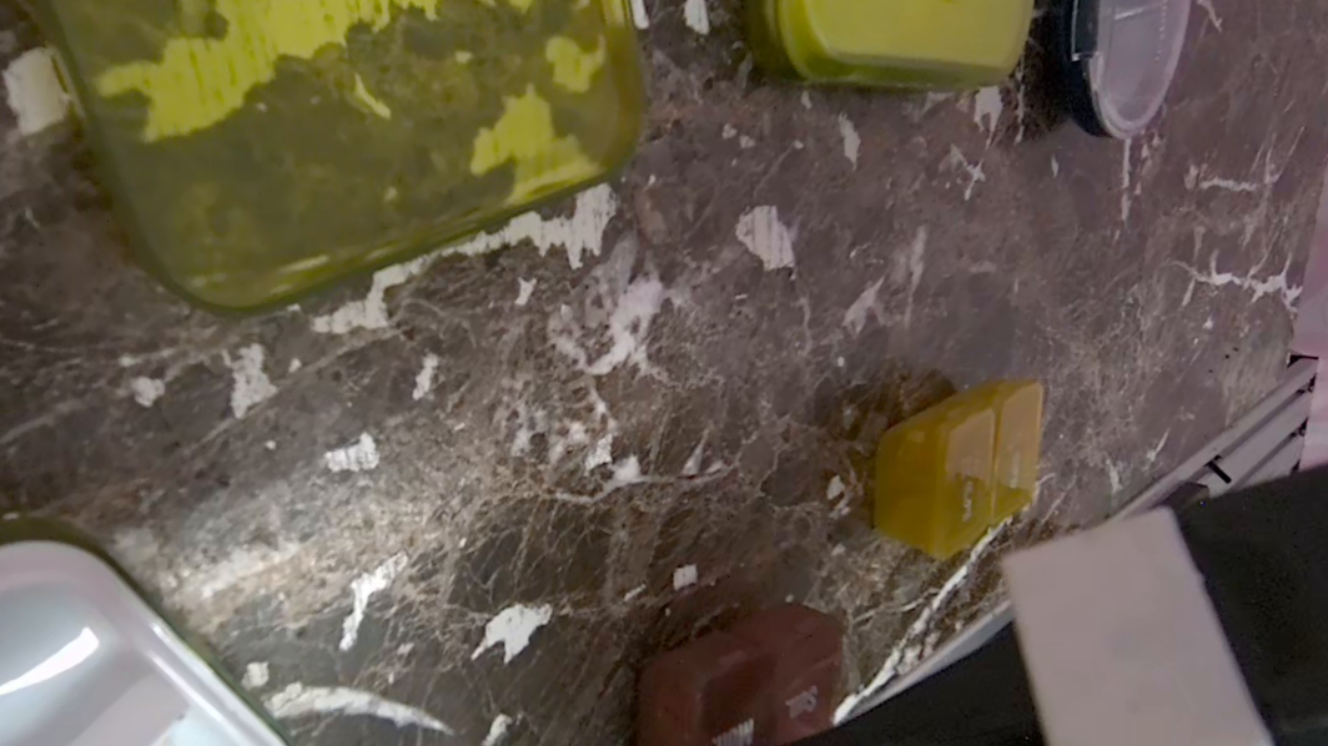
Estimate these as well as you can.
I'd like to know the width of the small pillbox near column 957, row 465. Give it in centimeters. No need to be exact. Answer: 7 centimeters
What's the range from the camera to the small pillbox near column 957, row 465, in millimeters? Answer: 247 millimeters
